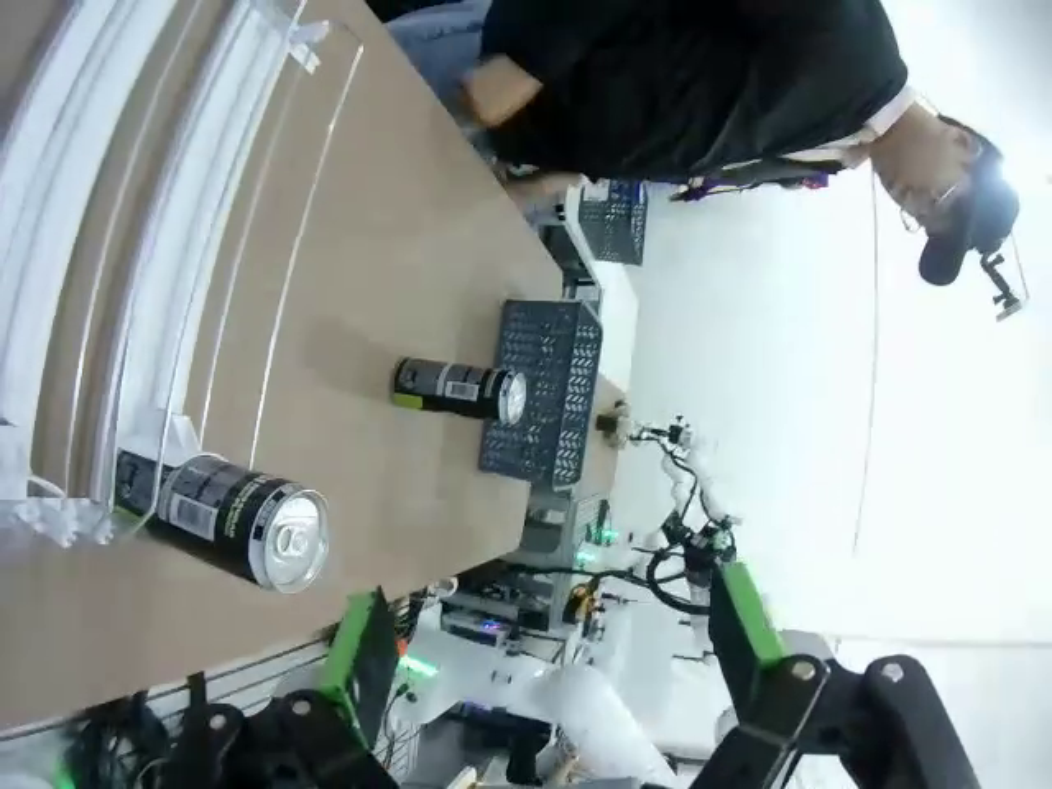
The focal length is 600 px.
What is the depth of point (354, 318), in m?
0.554
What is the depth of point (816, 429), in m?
4.196
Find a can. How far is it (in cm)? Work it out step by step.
Position in the image: (480, 393)
Opposite edges: (393, 377), (526, 400)
Size in the image = sqrt((526 - 393)^2 + (400 - 377)^2) = 135 px
Physical size: about 14.9 cm
Depth = focal length * physical size / size in the image = 600 * 14.9 / 135 = 66.2 cm
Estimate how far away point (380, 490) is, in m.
0.647
